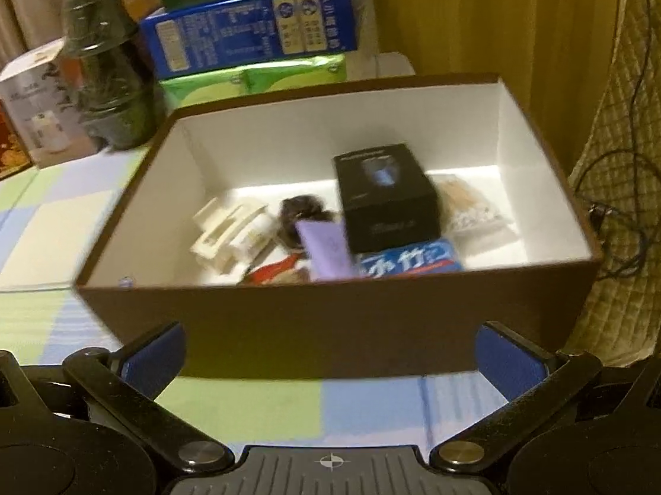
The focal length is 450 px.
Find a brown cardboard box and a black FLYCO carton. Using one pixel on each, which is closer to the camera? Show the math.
Brown cardboard box: pixel (271, 147), depth: about 46.5 cm
Black FLYCO carton: pixel (389, 200), depth: about 34.5 cm
Compare the depths: 34.5 < 46.5
Answer: black FLYCO carton
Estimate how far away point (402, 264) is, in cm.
34.9
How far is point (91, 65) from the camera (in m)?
0.534
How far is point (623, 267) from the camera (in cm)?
68.1
